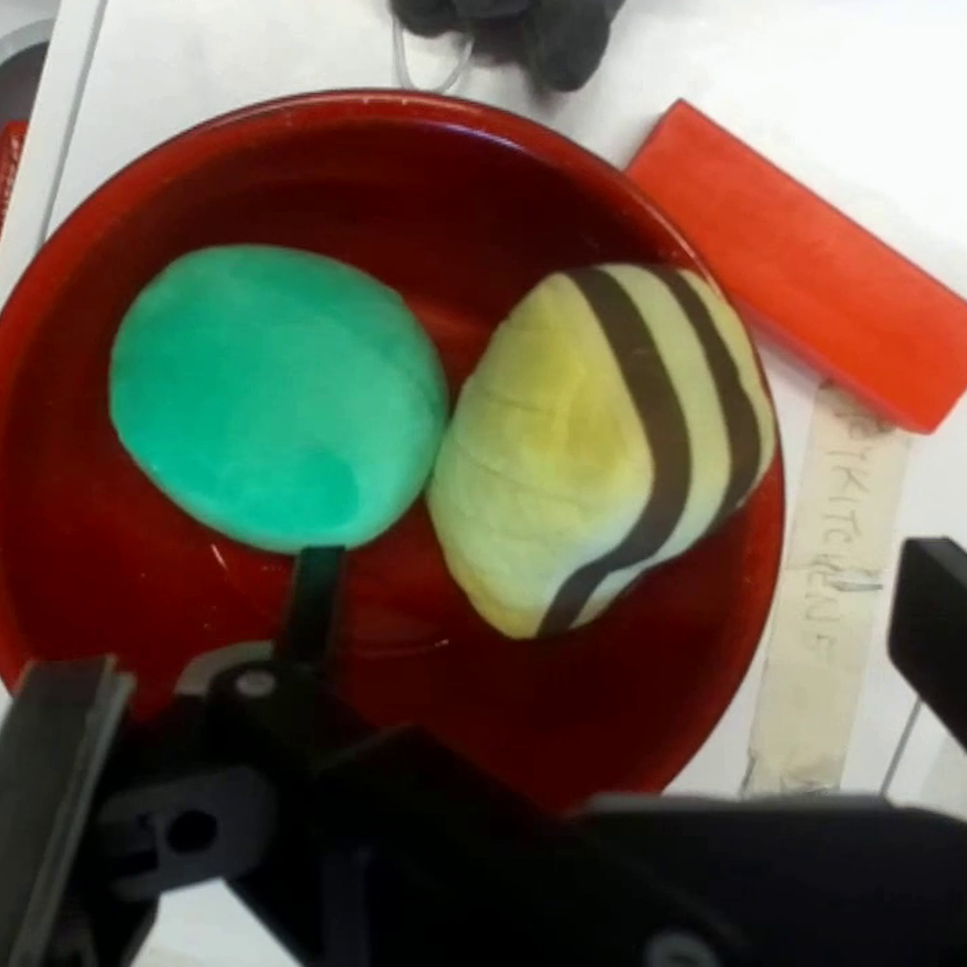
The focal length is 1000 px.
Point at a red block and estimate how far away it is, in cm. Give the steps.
Location: (817, 263)
Edge pixels: (636, 154), (966, 389)
Size in the image = √((966 - 636)² + (389 - 154)²) = 405 px
True size ≈ 9.1 cm
Depth = focal length × true size / size in the image = 1000 × 9.1 / 405 = 22.5 cm
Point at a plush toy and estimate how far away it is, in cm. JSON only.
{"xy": [568, 447], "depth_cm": 16.4}
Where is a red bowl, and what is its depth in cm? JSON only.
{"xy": [21, 583], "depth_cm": 19.3}
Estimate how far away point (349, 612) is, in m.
0.245
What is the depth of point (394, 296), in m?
0.199
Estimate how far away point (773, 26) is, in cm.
23.3
